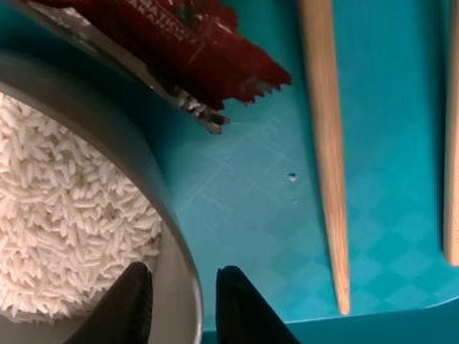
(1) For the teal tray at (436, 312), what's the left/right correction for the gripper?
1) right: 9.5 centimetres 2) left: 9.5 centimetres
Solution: 1) right: 9.5 centimetres
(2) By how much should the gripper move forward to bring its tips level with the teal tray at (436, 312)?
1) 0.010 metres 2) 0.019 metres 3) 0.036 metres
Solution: 3) 0.036 metres
